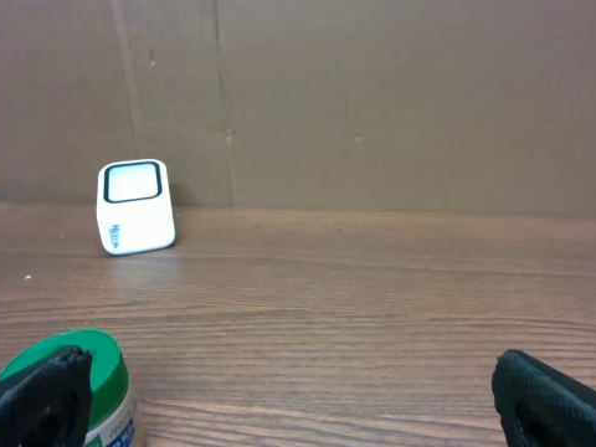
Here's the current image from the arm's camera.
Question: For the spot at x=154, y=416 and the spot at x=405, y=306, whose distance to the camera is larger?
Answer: The spot at x=405, y=306 is deeper.

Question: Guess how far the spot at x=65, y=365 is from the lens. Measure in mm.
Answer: 86mm.

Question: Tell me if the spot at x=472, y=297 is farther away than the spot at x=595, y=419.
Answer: yes

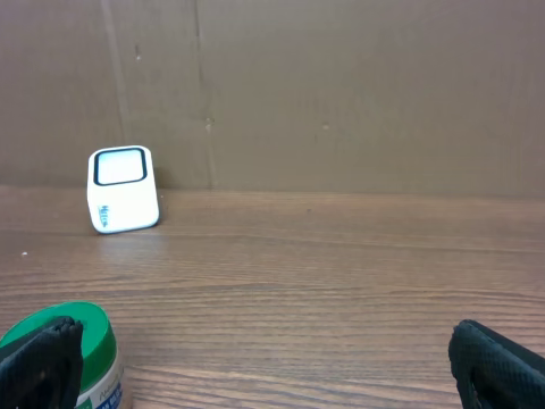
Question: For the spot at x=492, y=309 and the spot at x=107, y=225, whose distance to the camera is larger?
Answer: The spot at x=107, y=225 is deeper.

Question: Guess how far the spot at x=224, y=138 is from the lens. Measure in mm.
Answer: 615mm.

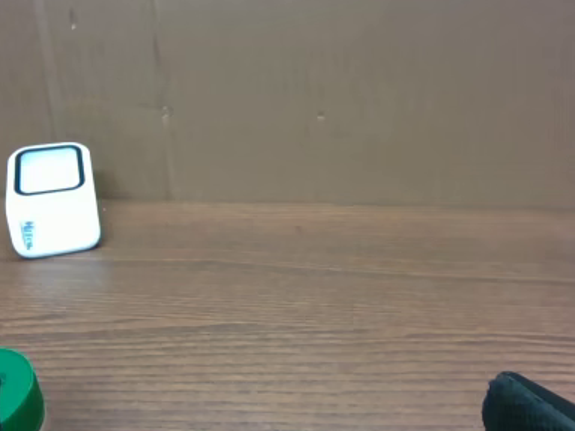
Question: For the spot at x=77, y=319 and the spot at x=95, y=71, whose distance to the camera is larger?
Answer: The spot at x=95, y=71 is deeper.

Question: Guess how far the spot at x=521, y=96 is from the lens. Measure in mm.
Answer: 578mm.

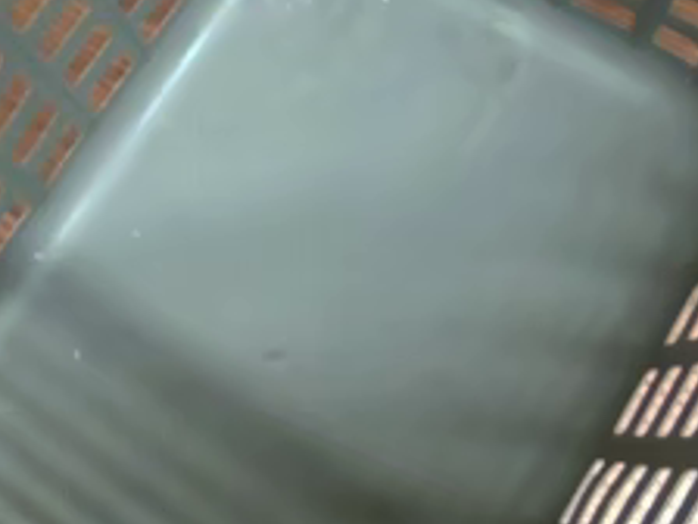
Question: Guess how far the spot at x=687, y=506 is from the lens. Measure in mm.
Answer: 270mm.

